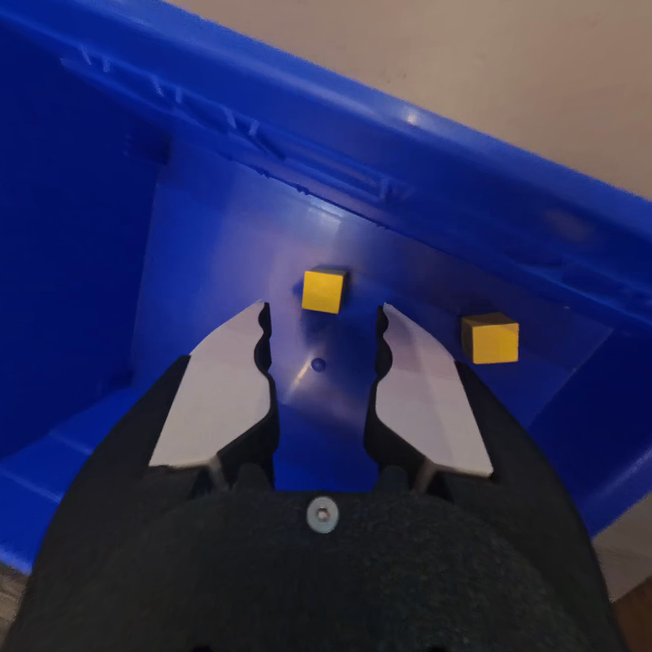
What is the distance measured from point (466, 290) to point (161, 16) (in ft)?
0.49

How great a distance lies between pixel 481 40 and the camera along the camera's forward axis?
119 mm

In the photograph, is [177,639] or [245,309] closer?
[177,639]

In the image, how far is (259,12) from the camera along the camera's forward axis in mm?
130

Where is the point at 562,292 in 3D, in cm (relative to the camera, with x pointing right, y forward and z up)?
(9.6, 11.1, 1.3)

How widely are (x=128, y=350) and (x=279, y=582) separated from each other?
21.1 centimetres

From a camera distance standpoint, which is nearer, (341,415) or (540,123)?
(540,123)

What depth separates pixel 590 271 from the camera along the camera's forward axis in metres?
0.07

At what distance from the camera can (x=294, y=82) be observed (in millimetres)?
50

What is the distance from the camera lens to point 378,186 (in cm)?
8.1

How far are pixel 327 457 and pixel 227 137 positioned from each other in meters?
0.20

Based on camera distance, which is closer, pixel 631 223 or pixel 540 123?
pixel 631 223

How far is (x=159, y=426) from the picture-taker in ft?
0.22

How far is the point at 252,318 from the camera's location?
0.11 m

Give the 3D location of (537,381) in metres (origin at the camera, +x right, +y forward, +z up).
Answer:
(0.121, 0.156, -0.032)

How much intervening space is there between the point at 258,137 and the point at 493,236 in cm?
7.6

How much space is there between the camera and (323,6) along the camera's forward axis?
0.13m

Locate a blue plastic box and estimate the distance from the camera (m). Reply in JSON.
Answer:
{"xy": [458, 183], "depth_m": 0.060}
